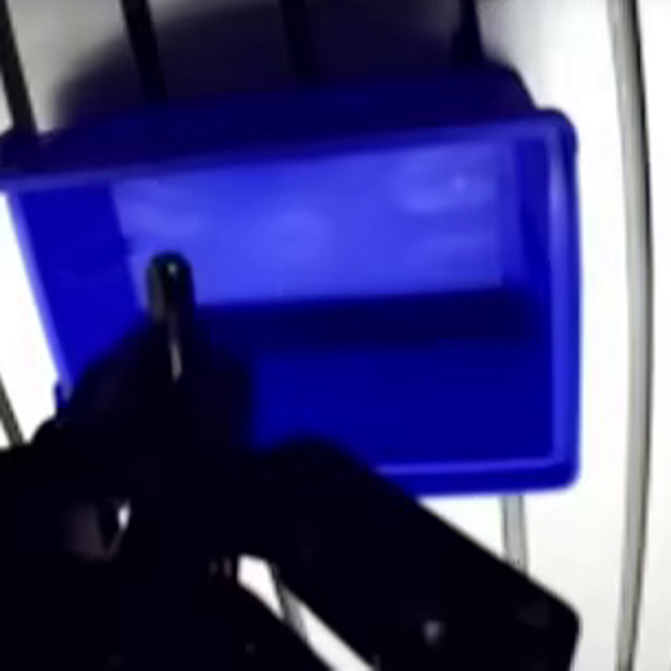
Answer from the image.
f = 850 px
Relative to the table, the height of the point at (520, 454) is 67 mm.
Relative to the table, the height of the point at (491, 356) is 19 mm.
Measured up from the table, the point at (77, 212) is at 19 mm.
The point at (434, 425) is 51 mm above the table.
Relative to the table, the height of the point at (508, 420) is 51 mm.
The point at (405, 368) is 23 mm above the table.
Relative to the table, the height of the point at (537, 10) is 0 mm.
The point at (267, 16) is 0 mm above the table.
